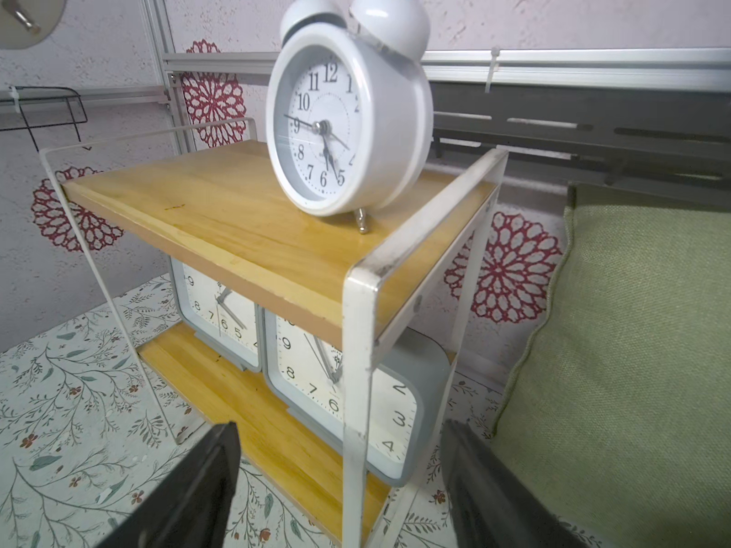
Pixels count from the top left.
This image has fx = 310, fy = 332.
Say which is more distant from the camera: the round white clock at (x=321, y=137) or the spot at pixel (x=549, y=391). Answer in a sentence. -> Of the two, the round white clock at (x=321, y=137) and the spot at pixel (x=549, y=391), the farther is the spot at pixel (x=549, y=391).
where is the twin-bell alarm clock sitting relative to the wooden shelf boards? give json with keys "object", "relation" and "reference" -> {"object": "twin-bell alarm clock", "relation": "on", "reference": "upper wooden shelf board"}
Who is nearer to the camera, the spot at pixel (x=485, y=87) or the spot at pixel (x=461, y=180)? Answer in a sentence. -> Out of the spot at pixel (x=485, y=87) and the spot at pixel (x=461, y=180), closest to the camera is the spot at pixel (x=461, y=180).
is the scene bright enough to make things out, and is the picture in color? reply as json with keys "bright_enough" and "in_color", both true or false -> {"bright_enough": true, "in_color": true}
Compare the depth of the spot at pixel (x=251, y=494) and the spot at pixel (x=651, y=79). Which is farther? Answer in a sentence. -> Of the spot at pixel (x=251, y=494) and the spot at pixel (x=651, y=79), the one sitting further away is the spot at pixel (x=251, y=494).
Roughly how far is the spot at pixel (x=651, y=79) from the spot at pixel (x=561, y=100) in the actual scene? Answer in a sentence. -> The 3D distance between the spot at pixel (x=651, y=79) and the spot at pixel (x=561, y=100) comes to 0.067m.
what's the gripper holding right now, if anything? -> nothing, it's empty
